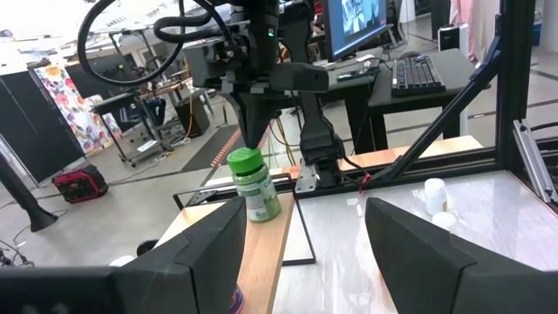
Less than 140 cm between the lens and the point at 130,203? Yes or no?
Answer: no
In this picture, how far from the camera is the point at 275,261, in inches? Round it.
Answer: 12 in
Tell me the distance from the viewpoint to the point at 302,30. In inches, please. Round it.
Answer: 21 in
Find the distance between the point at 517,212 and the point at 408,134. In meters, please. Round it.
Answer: 2.21 m
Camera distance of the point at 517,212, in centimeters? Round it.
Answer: 46 cm
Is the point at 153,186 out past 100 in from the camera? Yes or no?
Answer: yes
